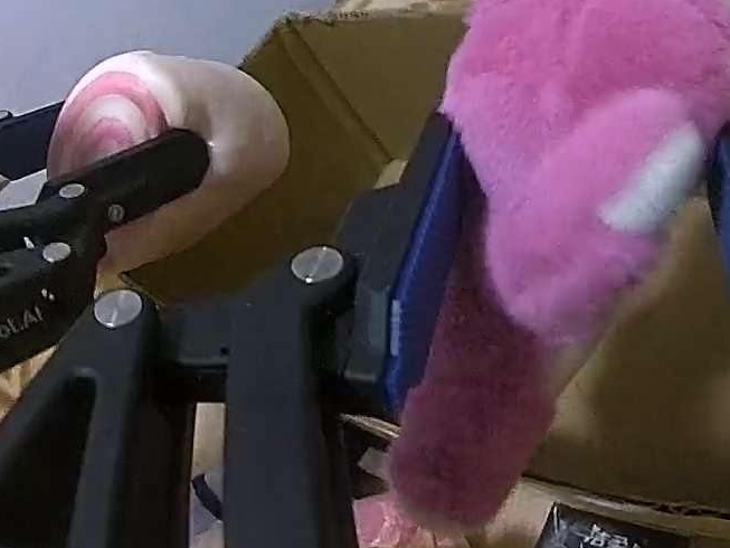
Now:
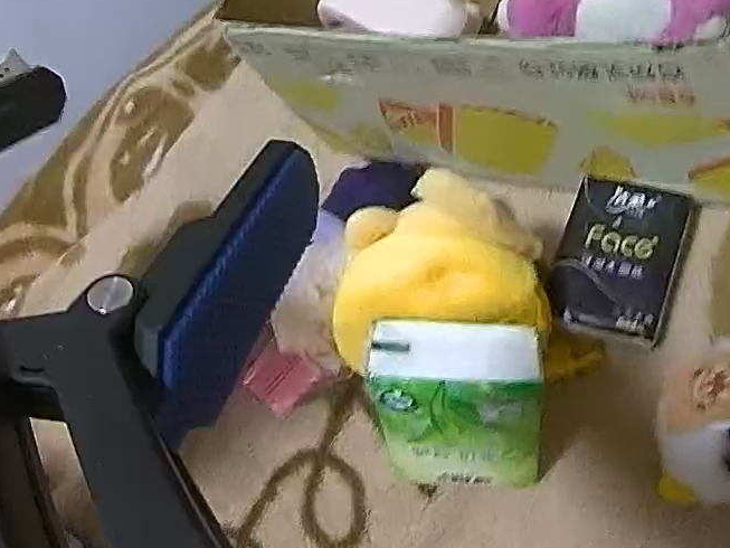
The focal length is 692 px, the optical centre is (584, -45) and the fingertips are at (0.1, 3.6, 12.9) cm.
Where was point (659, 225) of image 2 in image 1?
out of view
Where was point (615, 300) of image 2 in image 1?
out of view
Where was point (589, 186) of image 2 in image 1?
[561, 517]
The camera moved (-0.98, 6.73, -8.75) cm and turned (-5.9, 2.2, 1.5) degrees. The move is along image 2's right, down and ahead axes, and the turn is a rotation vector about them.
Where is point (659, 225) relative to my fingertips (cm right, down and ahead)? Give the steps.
Same point in image 1: out of view, so can't triangulate
Depth ~ 25.1 cm
Right of the camera ~ 2.9 cm
Down from the camera ~ 10.4 cm
Offset = (right, down, depth) - fingertips = (2.9, 10.4, 25.1) - (0.1, 3.6, 12.9) = (2.8, 6.8, 12.2) cm
Would the fingertips close on that exact spot? no
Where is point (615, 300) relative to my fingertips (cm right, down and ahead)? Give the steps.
Same point in image 1: out of view, so can't triangulate
Depth ~ 23.1 cm
Right of the camera ~ 1.1 cm
Down from the camera ~ 12.6 cm
Offset = (right, down, depth) - fingertips = (1.1, 12.6, 23.1) - (0.1, 3.6, 12.9) = (1.0, 9.0, 10.2) cm
Would the fingertips close on that exact spot? no
